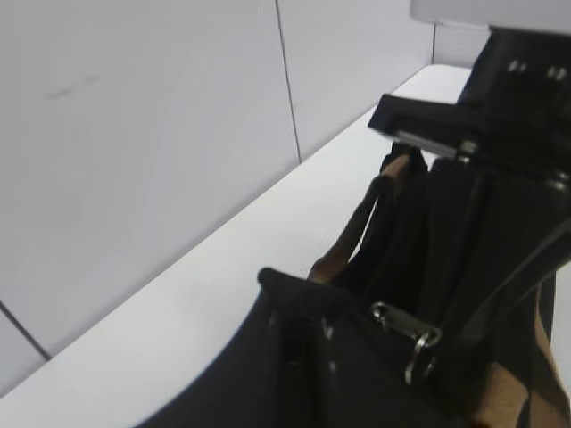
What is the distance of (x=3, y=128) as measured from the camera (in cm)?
32.7

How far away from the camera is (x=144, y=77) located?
395 millimetres

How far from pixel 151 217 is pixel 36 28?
0.648 ft

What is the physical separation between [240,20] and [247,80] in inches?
2.44

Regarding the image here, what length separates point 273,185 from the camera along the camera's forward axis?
0.576 metres

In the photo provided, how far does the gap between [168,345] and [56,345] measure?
0.110m

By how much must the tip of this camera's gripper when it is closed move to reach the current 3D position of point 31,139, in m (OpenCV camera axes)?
(-0.201, -0.081, 0.223)

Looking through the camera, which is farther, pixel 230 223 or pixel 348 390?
pixel 230 223

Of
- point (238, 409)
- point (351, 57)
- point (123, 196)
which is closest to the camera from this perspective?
point (238, 409)

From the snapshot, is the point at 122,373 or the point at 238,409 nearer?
the point at 238,409

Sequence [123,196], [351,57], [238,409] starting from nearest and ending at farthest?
[238,409]
[123,196]
[351,57]

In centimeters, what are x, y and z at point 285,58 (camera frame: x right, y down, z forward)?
(-0.4, -17.0, 52.0)

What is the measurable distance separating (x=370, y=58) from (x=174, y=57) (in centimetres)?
33.3

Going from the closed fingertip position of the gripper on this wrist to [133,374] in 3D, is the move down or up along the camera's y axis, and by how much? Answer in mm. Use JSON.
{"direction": "down", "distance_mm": 112}

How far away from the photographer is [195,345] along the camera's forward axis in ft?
1.259

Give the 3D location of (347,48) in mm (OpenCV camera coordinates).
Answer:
(81, -208, 597)

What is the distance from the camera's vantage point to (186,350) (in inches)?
14.98

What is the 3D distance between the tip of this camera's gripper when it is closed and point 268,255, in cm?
33.6

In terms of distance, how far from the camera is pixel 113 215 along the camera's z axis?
1.376 feet

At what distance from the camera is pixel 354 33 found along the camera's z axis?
23.45 inches

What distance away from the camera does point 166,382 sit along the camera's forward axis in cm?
35.9

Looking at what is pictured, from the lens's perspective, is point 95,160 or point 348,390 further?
point 95,160

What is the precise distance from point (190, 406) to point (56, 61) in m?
0.344

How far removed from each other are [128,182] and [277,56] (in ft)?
0.732

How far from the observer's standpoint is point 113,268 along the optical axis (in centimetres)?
43.7

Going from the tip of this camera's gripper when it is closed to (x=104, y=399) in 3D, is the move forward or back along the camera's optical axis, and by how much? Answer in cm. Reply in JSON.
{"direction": "forward", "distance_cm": 23.5}

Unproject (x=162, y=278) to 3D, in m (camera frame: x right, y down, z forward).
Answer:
(-0.129, 0.080, 0.454)
